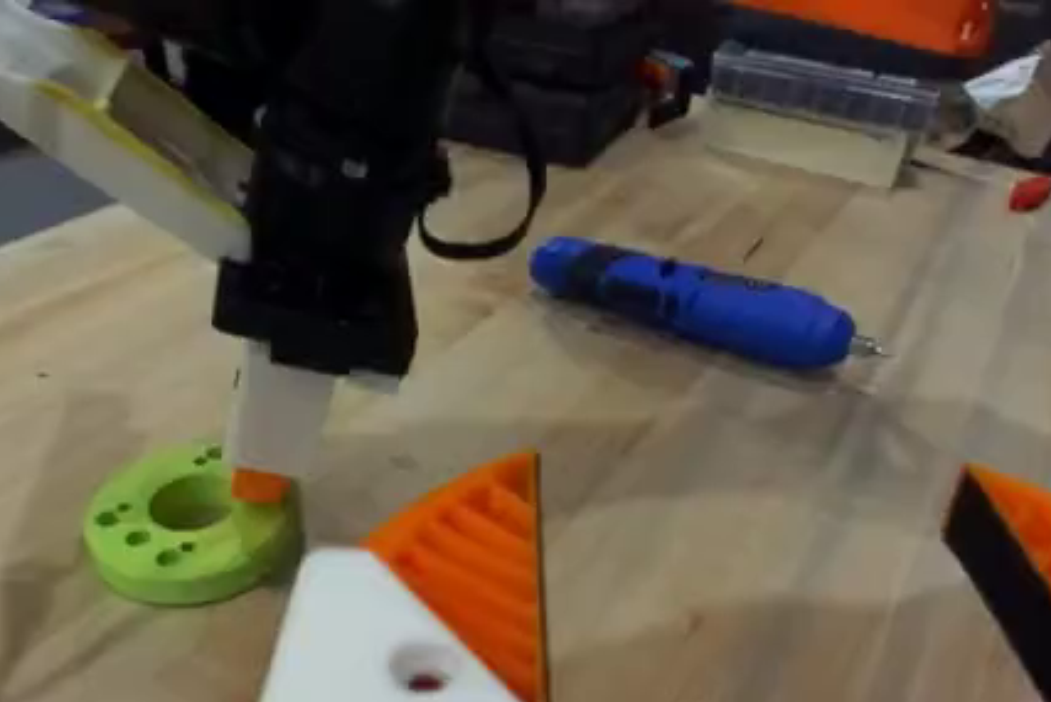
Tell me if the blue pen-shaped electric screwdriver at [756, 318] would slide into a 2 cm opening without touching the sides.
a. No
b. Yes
a

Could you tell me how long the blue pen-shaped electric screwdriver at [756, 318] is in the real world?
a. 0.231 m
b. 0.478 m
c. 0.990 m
a

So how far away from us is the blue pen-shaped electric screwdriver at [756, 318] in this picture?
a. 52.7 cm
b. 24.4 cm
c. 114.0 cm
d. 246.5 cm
a

